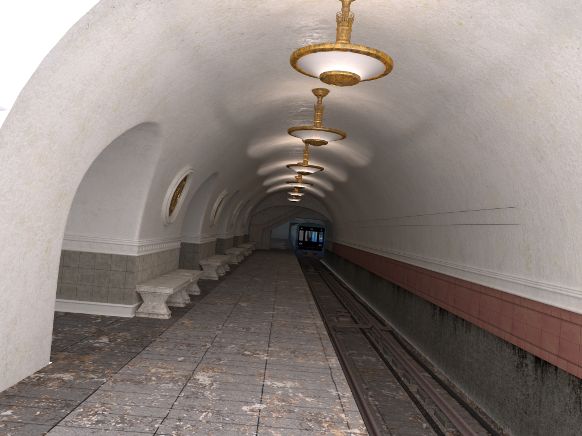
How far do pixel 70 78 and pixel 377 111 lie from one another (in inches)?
232

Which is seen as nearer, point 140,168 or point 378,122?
point 140,168

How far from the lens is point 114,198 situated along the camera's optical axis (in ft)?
26.2

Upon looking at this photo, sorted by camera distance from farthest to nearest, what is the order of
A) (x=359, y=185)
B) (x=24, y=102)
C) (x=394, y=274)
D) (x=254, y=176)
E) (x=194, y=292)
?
(x=254, y=176), (x=359, y=185), (x=394, y=274), (x=194, y=292), (x=24, y=102)

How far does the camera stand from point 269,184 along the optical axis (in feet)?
79.9

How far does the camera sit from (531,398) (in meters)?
6.55

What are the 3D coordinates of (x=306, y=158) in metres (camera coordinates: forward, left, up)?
(13.37, -0.40, 1.59)

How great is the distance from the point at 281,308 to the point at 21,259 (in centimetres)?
620

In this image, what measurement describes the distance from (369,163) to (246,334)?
7136 millimetres

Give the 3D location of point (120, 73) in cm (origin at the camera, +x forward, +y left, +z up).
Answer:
(482, 163, 138)

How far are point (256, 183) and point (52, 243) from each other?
52.9 ft

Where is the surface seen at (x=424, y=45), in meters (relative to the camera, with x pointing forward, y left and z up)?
(5.78, -1.53, 1.98)

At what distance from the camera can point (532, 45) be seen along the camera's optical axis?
461cm

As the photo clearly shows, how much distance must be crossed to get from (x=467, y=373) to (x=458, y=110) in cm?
465

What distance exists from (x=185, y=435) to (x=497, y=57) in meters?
4.60

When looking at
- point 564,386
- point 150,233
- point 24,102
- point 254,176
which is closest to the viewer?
point 24,102

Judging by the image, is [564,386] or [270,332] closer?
[564,386]

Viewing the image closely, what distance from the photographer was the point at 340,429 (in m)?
4.17

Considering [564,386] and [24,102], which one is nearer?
[24,102]

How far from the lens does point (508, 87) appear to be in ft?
17.9

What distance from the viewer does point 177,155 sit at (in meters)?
8.41

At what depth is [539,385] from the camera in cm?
637

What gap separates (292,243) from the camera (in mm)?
51279
